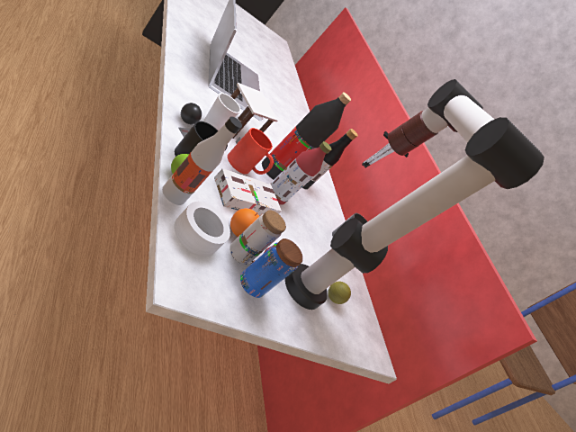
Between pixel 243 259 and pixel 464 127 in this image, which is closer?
pixel 464 127

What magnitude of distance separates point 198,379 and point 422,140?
103.4 centimetres

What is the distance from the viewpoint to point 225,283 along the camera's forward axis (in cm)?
98.4

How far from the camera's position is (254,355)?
5.987ft

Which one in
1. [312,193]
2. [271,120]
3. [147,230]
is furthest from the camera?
[147,230]

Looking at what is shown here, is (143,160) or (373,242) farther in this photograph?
(143,160)

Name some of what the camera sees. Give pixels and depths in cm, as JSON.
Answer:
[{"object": "laptop", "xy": [230, 64], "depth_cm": 169.7}, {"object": "jar", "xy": [271, 267], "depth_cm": 96.2}, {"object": "bottle", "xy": [200, 164], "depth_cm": 96.5}, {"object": "mug", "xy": [251, 152], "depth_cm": 126.0}]

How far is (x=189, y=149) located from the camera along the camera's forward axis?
1.115 metres

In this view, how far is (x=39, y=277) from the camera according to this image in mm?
1409

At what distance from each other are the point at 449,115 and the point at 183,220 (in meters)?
0.630

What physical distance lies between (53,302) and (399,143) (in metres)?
1.088

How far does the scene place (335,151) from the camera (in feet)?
4.682

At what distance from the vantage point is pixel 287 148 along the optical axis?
135.1cm

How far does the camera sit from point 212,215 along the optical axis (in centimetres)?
102.8

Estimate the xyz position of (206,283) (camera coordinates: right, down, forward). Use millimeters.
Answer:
(-162, 133, 946)

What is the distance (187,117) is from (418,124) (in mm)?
583

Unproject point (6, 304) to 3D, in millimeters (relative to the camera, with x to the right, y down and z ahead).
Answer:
(-783, 247, 1292)

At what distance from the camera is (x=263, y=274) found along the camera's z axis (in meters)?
0.975
